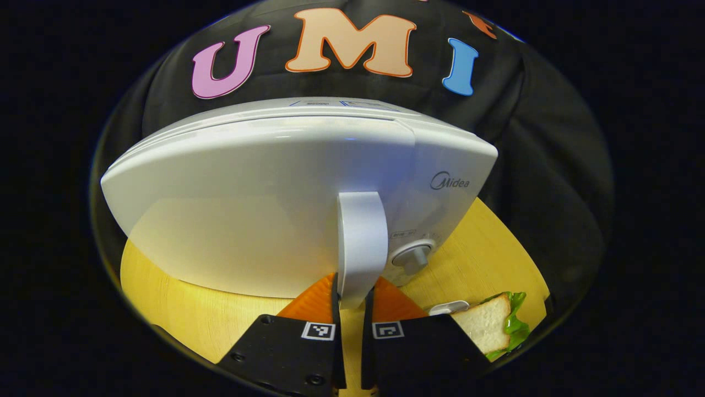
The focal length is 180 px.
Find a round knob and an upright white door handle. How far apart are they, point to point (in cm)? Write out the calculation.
Round knob: at (412, 256), depth ~ 12.6 cm
Upright white door handle: at (361, 243), depth ~ 6.9 cm
Difference in the image plane ~ 5.3 cm
Depth difference = 12.6 - 6.9 = 5.7 cm
Total distance = sqrt(difference in the image plane**2 + depth difference**2) = sqrt(5.3**2 + 5.7**2) = 7.8 cm
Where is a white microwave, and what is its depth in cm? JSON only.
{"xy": [265, 187], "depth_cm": 7.6}
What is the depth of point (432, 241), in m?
0.124
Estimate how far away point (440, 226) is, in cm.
11.5
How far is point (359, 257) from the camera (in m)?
0.069
